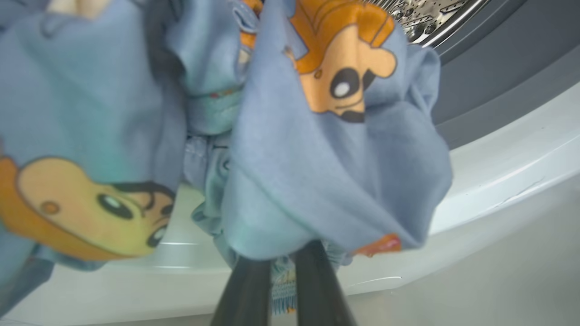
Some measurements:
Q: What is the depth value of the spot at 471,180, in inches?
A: 5.9 in.
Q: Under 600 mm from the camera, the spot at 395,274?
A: Yes.
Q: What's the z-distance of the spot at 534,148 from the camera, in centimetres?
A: 13.3 cm.
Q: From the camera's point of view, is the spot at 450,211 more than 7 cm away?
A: Yes.
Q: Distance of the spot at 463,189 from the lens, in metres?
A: 0.155 m.
